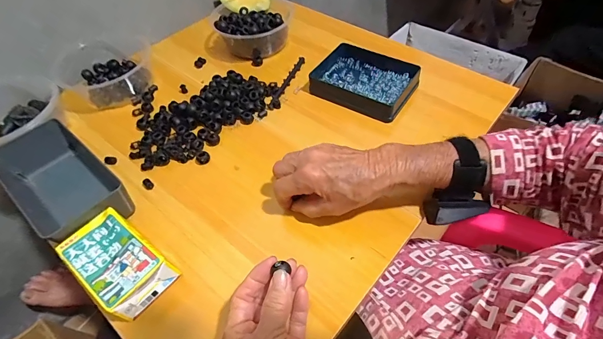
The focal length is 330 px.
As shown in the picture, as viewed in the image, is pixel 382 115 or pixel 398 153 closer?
pixel 398 153

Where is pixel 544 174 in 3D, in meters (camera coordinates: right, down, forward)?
(0.250, 0.005, 0.315)

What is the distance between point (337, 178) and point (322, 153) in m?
0.034

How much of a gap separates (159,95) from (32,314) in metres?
0.627

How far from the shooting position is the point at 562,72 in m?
0.871

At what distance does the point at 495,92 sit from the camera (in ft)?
1.634

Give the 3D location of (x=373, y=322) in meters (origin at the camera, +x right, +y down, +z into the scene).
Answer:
(0.070, 0.148, 0.306)

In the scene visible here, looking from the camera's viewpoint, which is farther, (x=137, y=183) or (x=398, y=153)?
(x=137, y=183)

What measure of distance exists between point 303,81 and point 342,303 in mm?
366

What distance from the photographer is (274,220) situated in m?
0.398

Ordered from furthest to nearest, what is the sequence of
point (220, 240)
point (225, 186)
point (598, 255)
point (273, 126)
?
point (273, 126) → point (225, 186) → point (220, 240) → point (598, 255)

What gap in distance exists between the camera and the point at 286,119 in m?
0.507

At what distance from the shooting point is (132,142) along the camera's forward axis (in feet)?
1.645

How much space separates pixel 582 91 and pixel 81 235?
3.805 ft

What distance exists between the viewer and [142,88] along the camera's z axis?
57.0 centimetres

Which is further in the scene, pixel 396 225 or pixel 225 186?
pixel 225 186

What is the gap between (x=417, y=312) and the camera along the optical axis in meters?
0.283

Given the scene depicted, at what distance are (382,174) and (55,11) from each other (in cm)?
57.0

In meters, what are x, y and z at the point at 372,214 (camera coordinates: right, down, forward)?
(0.085, 0.054, 0.382)

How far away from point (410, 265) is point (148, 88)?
493 mm

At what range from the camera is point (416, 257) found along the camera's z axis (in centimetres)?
39.4

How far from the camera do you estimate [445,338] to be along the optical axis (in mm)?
239

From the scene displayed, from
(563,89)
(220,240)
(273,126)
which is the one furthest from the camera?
(563,89)
